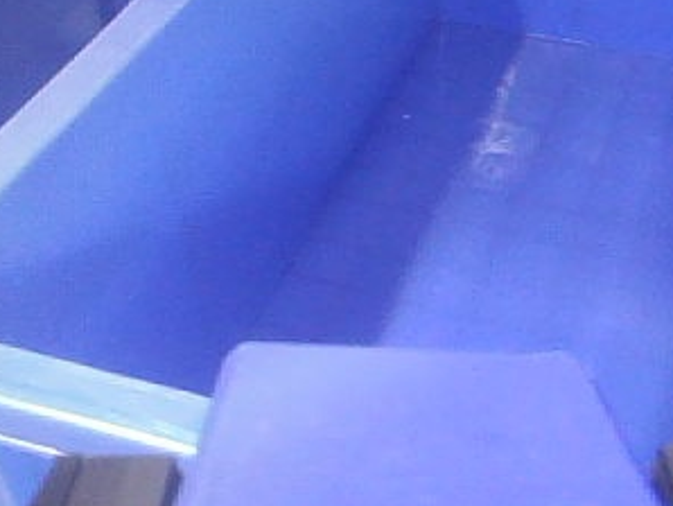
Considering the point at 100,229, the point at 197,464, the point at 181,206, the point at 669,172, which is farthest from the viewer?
the point at 669,172

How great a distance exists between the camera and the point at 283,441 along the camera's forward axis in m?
0.104

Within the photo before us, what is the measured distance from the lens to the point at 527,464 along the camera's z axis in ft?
0.323

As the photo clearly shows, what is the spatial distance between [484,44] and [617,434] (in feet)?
1.925

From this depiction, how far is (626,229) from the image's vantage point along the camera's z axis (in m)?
0.542

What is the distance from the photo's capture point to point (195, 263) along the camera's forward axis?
43.6 cm

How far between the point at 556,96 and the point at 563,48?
51 millimetres

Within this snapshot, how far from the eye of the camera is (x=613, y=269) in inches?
20.47

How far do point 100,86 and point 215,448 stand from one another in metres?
0.271

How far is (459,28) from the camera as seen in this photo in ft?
2.235

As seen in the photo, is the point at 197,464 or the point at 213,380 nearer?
the point at 197,464

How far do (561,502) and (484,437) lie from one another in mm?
12

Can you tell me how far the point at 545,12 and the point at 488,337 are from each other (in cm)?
25.8

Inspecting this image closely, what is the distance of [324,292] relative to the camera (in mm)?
514

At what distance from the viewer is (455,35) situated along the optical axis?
67.5 centimetres

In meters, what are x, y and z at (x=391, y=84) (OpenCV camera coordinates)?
(0.031, -0.096, 0.628)

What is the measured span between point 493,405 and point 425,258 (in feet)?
1.383

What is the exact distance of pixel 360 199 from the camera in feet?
1.855

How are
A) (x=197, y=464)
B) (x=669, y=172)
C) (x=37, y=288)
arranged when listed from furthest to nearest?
(x=669, y=172)
(x=37, y=288)
(x=197, y=464)

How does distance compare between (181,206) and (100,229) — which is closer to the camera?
(100,229)

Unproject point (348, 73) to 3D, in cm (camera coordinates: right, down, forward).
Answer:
(0.6, -9.1, 56.0)

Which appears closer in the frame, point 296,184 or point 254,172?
point 254,172

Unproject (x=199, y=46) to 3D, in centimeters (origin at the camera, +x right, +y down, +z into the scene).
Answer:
(-4.9, -7.5, 40.6)
